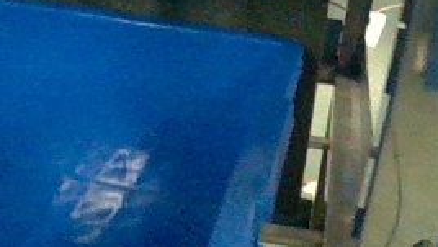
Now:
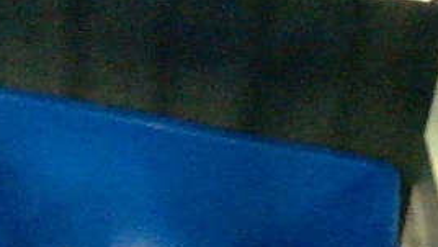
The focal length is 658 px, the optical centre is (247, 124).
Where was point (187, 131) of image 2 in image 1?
[111, 19]
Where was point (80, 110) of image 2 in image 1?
[13, 4]
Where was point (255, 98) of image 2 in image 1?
out of view
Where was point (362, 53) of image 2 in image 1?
out of view
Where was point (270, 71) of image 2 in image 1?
out of view
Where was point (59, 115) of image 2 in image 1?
out of view
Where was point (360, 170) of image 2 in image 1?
[268, 48]
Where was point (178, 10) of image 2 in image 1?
out of view
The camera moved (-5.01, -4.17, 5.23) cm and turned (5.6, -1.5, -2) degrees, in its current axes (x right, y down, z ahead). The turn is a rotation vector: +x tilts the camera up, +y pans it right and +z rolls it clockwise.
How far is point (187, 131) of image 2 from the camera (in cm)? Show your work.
Same point in image 1: (111, 19)
Lens distortion: small
Corrected for the turn = (111, 19) rotated by (-5.6, 1.5, 2) degrees = (133, 80)
Shift in x = 133 − 187 = -54 px
Pixels from centre = 133 − 247 = -114 px
Depth = (focal length × move right − pixels from centre × move ahead) ÷ shift = (658 × (-5.01) − (-114) × 5.23) ÷ (-54) = (-3296.58 − (-596.22)) ÷ (-54) = -2700.36 ÷ (-54) = 50.0 cm
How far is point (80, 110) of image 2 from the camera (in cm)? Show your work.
Same point in image 1: (13, 4)
Lens distortion: small
Corrected for the turn = (13, 4) rotated by (-5.6, 1.5, 2) degrees = (38, 63)
Shift in y = 63 − 110 = -47 px
Pixels from centre = 63 − 124 = -61 px
Depth = (focal length × move down − pixels from centre × move ahead) ÷ shift = (658 × (-4.17) − (-61) × 5.23) ÷ (-47) = (-2743.86 − (-319.03)) ÷ (-47) = -2424.83 ÷ (-47) = 51.6 cm
